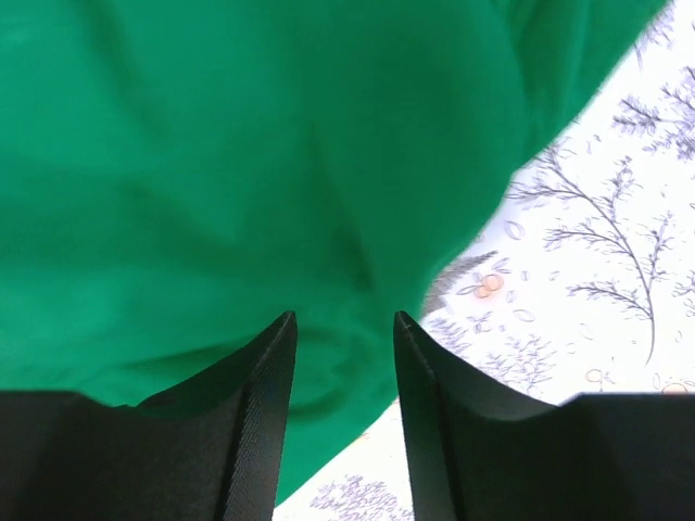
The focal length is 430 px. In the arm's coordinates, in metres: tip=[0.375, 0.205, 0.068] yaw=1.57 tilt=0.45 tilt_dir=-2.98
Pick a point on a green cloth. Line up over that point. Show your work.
Green cloth: pixel (220, 165)
Spot straight below the gripper: (353, 262)
Error right in the picture ≈ -0.057 m
Error up in the picture ≈ 0.043 m
Picture right, in the arm's axes = (cos(yaw), sin(yaw)) = (cos(1.57), sin(1.57)) = (0.001, 1.000)
Picture up, in the arm's axes = (-sin(yaw), cos(yaw)) = (-1.000, 0.001)
Move = error right × picture right + error up × picture up = -0.057 × (0.001, 1.000) + 0.043 × (-1.000, 0.001) = (-0.043, -0.057) m
New position = tip + move = (0.375, 0.205) + (-0.043, -0.057) = (0.332, 0.148) m
Distance to move = √((-0.043)² + (-0.057)²) = 0.071 m
Lined up already (within 0.02 m)? 0.071 ≥ 0.02, so no
